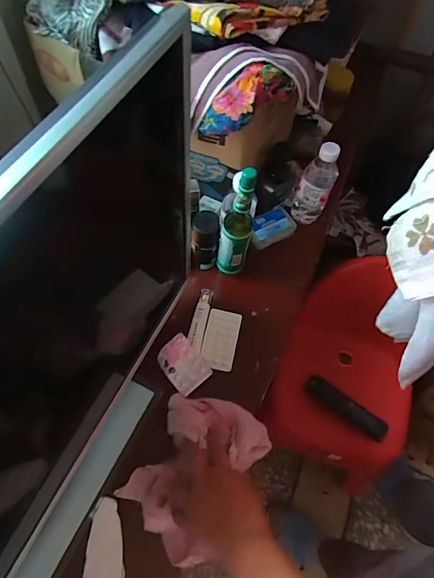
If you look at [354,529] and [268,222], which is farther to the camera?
[354,529]

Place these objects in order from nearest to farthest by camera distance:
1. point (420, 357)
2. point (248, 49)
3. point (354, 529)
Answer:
point (248, 49) < point (420, 357) < point (354, 529)

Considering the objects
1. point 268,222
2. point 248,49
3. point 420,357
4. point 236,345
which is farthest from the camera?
point 268,222

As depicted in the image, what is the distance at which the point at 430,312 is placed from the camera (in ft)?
1.712

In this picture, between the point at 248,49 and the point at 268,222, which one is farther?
the point at 268,222

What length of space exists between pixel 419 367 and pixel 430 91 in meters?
0.843

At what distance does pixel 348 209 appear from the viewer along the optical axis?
1.162 m

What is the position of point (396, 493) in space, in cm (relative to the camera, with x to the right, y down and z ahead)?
(48.7, 55.5, 113.0)

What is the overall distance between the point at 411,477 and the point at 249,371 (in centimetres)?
79.3

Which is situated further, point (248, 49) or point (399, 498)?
point (399, 498)

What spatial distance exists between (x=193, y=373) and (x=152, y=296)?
5.85 inches

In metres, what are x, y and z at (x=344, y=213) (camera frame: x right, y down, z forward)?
(0.367, -0.220, 1.162)

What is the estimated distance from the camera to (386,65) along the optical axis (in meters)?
1.024

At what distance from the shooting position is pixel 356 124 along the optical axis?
109.4cm

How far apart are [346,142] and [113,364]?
89.5 centimetres

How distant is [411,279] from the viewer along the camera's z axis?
43.2 cm

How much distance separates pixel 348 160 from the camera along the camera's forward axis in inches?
45.62

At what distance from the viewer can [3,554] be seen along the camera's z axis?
51.8 cm

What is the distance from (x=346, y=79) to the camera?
0.882 m

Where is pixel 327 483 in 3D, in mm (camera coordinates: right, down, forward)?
(309, 547, 1163)

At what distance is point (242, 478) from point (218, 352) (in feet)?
0.671

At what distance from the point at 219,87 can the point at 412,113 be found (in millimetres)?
813

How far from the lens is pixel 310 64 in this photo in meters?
0.580
